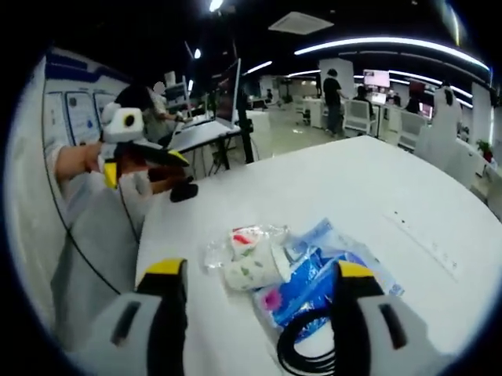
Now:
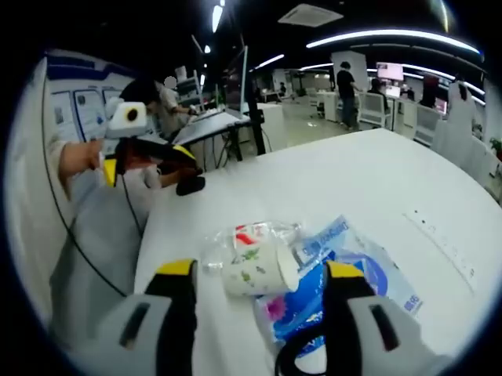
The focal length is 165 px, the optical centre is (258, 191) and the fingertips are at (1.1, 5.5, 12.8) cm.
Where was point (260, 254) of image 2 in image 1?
[257, 251]
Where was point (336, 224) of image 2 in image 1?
[321, 225]
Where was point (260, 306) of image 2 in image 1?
[258, 298]
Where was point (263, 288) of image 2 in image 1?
[262, 281]
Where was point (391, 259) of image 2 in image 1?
[372, 254]
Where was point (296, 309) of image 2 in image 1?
[290, 299]
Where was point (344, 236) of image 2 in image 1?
[329, 235]
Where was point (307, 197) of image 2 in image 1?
[294, 202]
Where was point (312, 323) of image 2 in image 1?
[305, 310]
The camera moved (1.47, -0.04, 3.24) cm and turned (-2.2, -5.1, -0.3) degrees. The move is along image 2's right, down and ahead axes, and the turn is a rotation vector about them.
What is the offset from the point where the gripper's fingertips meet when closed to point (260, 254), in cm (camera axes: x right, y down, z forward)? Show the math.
Match in image 1: (257, 251)
Lens distortion: small
Without the rotation = (257, 251) rotated by (2.2, 5.1, 0.3) degrees = (271, 244)
Parallax in x = 271 − 260 = 11 px
Pixels from centre = 271 − 258 = 13 px
Depth = (focal length × move right − pixels from centre × move ahead) / parallax = (165 × 1.47 − 13 × 3.24) / 11 = (242.55 − 42.12) / 11 = 200.43 / 11 = 18.2 cm
Right of the camera ≈ 0.3 cm
Down from the camera ≈ 7.4 cm
From the fingertips = (right, down, depth) − fingertips = (0.3, 7.4, 18.2) − (1.1, 5.5, 12.8) = (-0.8, 1.9, 5.4) cm
Would closing now pinch that exact spot? no
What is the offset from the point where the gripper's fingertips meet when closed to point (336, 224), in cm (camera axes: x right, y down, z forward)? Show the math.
Match in image 1: (321, 225)
Lens distortion: small
Without the rotation = (321, 225) rotated by (2.2, 5.1, 0.3) degrees = (338, 220)
Parallax in y = 220 − 224 = -4 px, too small to triangulate
Depth ≈ 24.8 cm
Right of the camera ≈ 12.9 cm
Down from the camera ≈ 5.5 cm
From the fingertips = (right, down, depth) − fingertips = (12.9, 5.5, 24.8) − (1.1, 5.5, 12.8) = (11.8, 0.0, 12.0) cm
Would closing now pinch that exact spot? no
